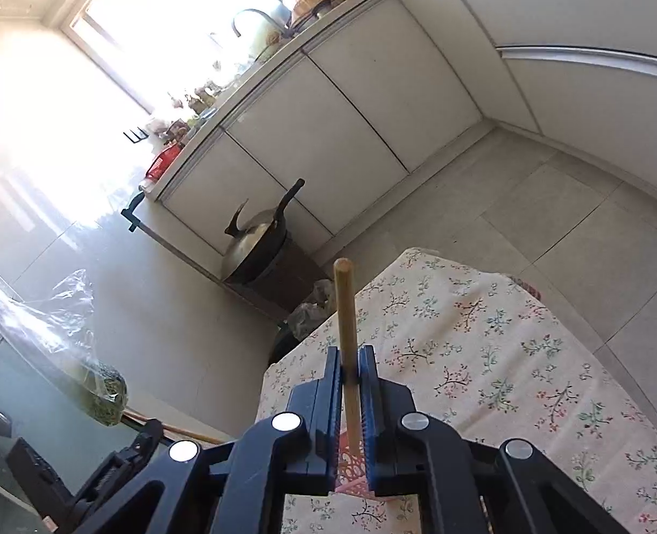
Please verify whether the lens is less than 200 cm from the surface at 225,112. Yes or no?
Yes
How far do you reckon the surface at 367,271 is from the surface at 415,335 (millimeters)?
730 mm
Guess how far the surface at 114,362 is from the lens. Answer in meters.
0.638 m
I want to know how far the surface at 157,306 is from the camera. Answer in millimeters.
891 mm
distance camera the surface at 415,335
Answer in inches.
19.2 in
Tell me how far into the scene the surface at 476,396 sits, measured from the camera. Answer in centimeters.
35.7 cm
